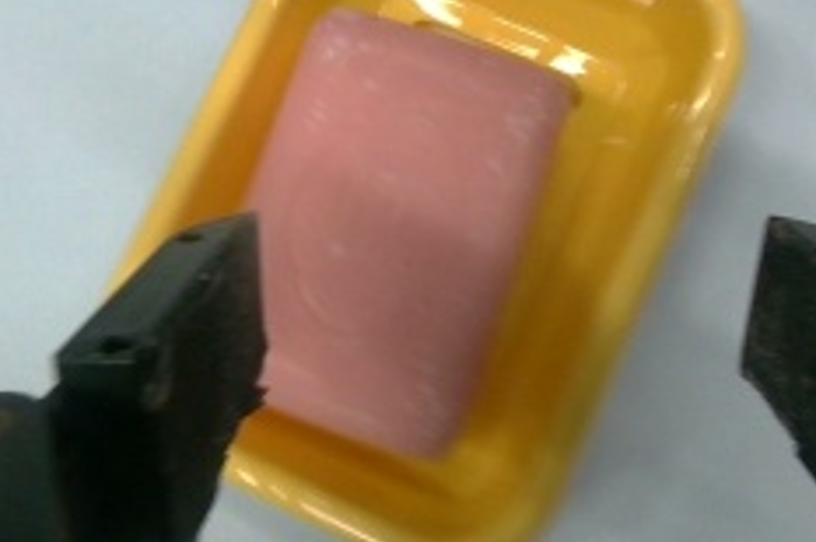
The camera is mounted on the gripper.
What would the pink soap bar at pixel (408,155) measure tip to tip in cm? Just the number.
7.5
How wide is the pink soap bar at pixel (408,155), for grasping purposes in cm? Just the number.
5.0
